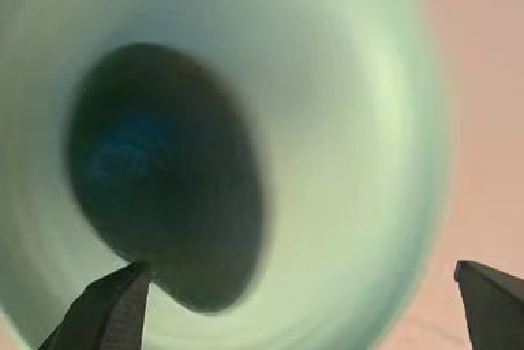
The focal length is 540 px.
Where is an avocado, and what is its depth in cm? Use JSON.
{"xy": [165, 172], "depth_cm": 18.6}
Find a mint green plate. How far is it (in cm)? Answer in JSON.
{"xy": [374, 181], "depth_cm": 23.0}
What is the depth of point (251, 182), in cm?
20.5
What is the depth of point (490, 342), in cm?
10.9
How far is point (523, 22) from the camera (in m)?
0.275
